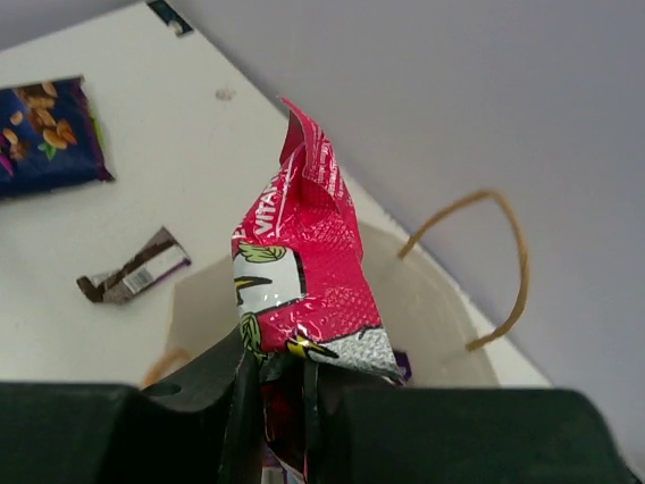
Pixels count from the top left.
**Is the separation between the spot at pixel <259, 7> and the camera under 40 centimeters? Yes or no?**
no

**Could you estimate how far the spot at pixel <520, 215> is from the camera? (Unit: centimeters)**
46.8 centimeters

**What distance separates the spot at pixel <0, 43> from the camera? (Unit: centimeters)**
71.7 centimeters

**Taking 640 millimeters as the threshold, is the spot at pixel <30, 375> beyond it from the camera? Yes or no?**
no

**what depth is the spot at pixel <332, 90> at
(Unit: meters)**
0.602 meters

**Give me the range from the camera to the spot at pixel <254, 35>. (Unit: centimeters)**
66.6 centimeters

